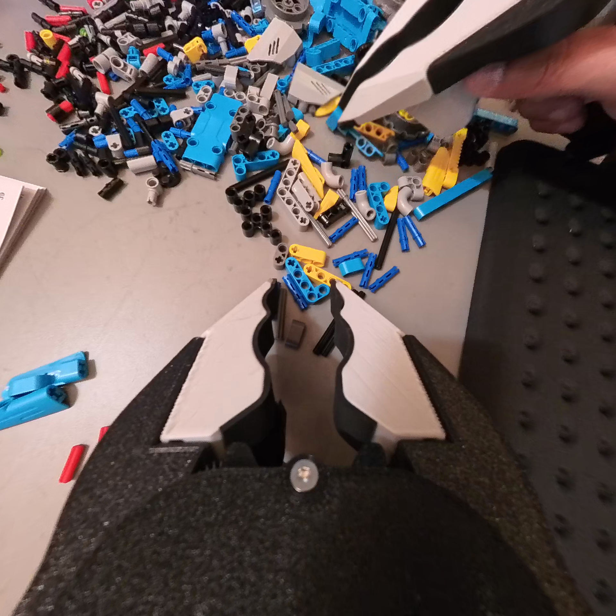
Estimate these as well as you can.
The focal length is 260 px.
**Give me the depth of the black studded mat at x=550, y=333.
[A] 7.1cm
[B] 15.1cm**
[B] 15.1cm

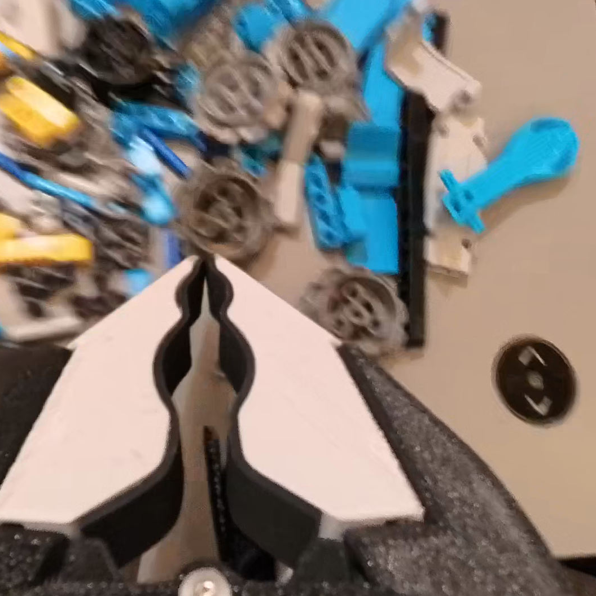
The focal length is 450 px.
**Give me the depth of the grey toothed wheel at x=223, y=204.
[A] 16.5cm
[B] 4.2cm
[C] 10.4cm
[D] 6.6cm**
[A] 16.5cm

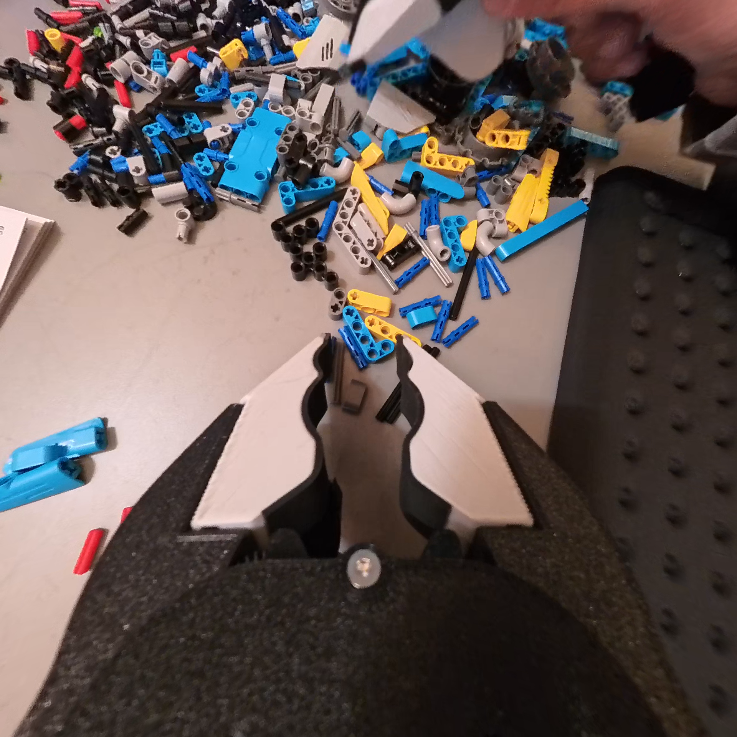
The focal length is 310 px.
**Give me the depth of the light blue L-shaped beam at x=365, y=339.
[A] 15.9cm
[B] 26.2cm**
[A] 15.9cm

